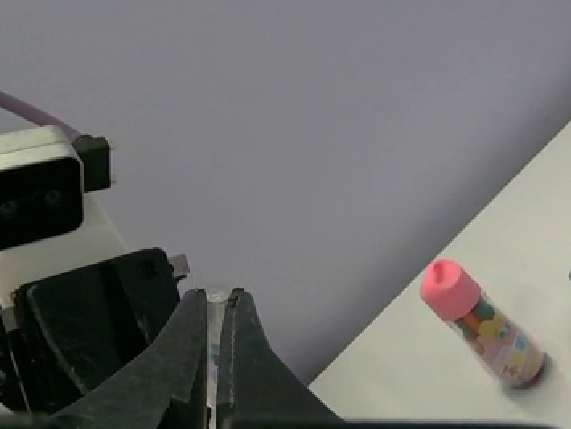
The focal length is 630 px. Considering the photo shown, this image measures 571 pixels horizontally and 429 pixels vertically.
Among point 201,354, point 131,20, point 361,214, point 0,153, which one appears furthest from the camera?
point 361,214

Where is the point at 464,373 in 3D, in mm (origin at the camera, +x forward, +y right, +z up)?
(611, 170, -152)

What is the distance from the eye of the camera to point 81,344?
222mm

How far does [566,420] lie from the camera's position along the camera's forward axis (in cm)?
48.8

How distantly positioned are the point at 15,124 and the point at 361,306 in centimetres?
48.9

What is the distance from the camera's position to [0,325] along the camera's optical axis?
29.1cm

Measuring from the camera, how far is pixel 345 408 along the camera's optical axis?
709mm

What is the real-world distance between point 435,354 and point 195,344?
59.9 cm

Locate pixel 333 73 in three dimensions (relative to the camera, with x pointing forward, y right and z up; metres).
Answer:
(0.801, 0.059, 0.177)

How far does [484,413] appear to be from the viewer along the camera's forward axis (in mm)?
553

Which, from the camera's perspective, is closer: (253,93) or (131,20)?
(131,20)

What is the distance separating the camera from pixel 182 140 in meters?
0.764

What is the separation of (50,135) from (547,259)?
0.546m

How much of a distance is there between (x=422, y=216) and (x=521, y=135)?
17.7cm

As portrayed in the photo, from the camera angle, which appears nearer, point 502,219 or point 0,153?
point 0,153

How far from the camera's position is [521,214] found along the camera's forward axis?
0.747m

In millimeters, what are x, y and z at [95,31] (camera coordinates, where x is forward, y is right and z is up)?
(720, -220, 212)

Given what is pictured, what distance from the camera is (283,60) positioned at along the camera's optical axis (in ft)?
2.568

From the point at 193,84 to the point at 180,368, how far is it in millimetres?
694

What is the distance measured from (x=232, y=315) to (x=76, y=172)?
0.479ft

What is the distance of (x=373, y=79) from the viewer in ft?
2.676

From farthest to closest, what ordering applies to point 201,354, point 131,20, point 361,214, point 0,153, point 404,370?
point 361,214
point 131,20
point 404,370
point 0,153
point 201,354

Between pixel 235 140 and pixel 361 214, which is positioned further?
pixel 361 214
